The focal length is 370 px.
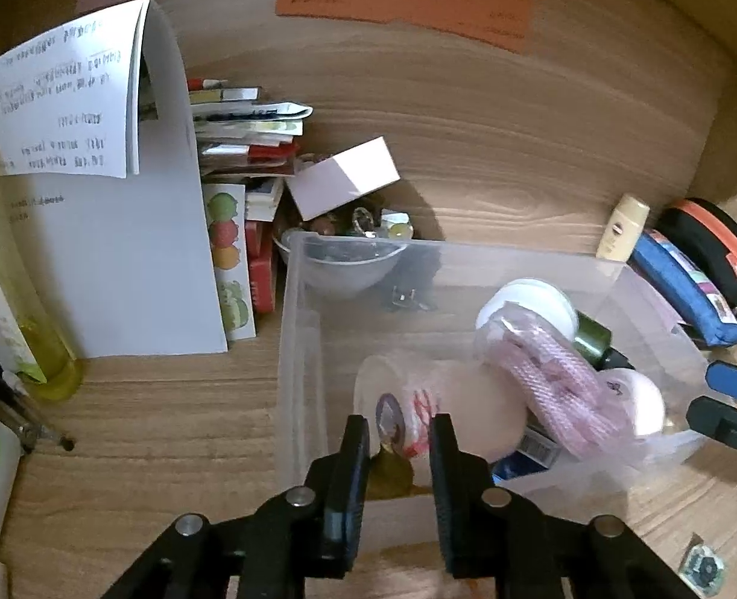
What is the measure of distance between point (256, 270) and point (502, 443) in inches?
6.66

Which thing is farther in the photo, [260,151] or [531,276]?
[531,276]

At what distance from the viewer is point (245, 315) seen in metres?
0.233

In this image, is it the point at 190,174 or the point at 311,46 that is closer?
the point at 190,174

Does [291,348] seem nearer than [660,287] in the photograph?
Yes

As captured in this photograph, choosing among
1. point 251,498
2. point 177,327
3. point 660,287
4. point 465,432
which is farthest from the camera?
point 660,287

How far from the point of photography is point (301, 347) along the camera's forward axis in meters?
0.149

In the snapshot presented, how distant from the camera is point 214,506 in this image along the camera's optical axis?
15.1cm

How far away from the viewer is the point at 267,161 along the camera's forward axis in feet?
0.601

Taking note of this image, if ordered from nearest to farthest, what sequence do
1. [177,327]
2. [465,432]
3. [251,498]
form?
1. [465,432]
2. [251,498]
3. [177,327]

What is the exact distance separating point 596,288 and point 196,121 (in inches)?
11.82

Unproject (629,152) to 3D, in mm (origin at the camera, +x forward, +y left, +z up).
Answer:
(306, -274, 169)

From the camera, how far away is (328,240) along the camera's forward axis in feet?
0.682

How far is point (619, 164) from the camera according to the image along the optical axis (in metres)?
0.315

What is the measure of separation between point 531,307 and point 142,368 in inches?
9.79

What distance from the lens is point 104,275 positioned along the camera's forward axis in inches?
7.14

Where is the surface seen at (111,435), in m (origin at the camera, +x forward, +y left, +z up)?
(0.171, 0.155, -0.074)

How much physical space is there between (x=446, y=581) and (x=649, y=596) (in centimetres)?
12.3

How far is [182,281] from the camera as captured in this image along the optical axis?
0.195 meters

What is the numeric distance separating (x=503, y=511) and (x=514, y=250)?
186mm

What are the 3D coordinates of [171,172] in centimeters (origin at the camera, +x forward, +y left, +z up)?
(15.4, 9.5, 6.3)

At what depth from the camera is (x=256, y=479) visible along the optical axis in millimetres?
166

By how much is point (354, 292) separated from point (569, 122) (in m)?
0.258
